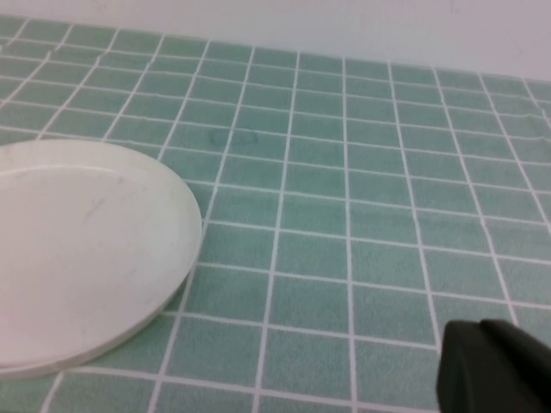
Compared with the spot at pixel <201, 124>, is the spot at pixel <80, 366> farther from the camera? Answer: No.
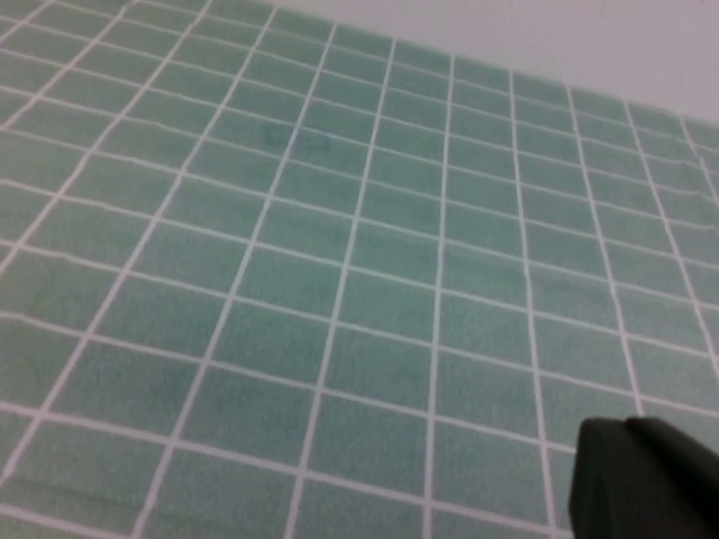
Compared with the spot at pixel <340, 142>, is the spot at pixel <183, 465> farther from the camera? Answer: No.
